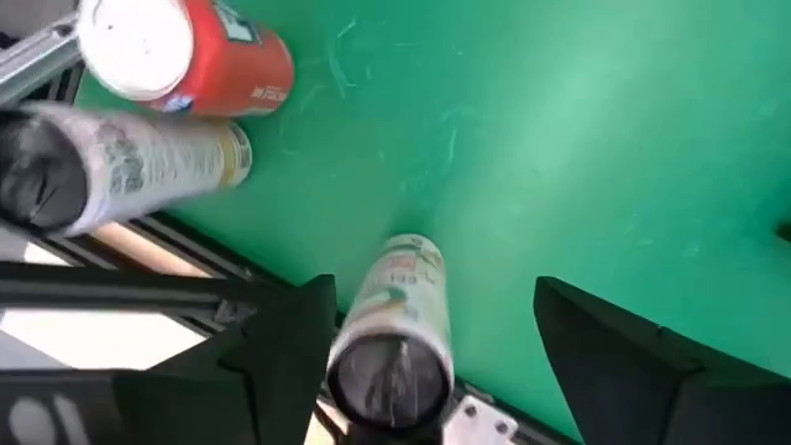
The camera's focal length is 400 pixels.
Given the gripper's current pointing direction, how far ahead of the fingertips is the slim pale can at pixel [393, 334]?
About 1.7 inches.
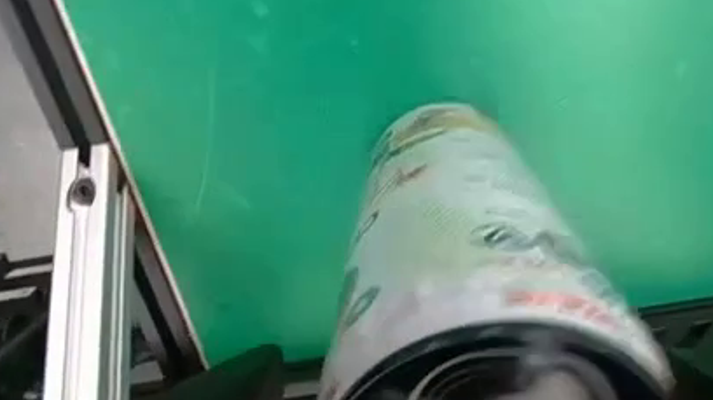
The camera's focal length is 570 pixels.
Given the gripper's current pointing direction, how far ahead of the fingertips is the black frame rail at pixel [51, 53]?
About 4.3 inches.
